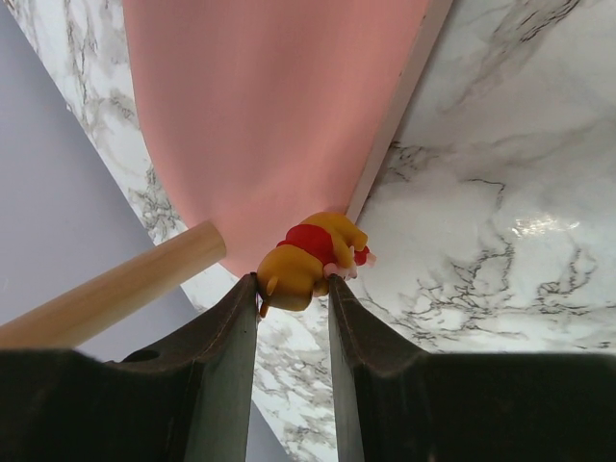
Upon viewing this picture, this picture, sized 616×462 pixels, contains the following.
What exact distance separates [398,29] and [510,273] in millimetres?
110

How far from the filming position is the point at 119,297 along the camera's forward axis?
0.716 feet

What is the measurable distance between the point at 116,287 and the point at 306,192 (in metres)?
0.128

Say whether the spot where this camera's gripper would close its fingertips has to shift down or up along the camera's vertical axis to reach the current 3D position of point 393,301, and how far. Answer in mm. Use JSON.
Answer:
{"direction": "down", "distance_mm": 20}

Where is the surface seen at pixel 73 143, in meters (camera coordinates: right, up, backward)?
(-0.293, 0.113, -0.461)

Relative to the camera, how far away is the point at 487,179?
0.150m

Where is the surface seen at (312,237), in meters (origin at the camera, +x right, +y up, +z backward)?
(0.001, -0.001, -0.145)

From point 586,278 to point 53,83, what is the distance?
1.866 ft

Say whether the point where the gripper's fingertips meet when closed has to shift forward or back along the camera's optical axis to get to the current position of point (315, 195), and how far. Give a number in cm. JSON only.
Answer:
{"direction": "forward", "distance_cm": 3.0}

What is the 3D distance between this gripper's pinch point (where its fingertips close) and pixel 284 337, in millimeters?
201

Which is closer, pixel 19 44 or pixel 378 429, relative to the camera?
pixel 378 429

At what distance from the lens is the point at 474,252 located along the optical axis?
0.555ft

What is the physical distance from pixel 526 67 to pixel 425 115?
0.040 metres

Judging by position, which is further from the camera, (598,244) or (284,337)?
(284,337)

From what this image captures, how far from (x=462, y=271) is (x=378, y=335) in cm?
10.9

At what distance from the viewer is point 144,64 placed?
227mm

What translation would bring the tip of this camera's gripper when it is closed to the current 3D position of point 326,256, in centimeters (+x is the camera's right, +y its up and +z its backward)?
(1.2, 1.1, 0.7)

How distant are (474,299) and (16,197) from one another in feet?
1.559

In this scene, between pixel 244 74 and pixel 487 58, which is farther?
pixel 244 74

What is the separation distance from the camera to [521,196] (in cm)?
14.5

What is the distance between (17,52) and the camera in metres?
0.453

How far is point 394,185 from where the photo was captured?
18.2 cm

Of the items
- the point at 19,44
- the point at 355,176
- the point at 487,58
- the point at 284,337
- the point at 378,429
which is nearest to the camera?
the point at 378,429

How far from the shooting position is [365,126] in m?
0.143

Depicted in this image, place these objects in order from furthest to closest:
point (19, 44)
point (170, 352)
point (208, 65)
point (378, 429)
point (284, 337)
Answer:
point (19, 44) > point (284, 337) > point (208, 65) > point (170, 352) > point (378, 429)

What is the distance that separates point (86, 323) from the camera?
20.7 centimetres

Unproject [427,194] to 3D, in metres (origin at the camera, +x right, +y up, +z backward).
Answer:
(0.054, 0.019, -0.172)
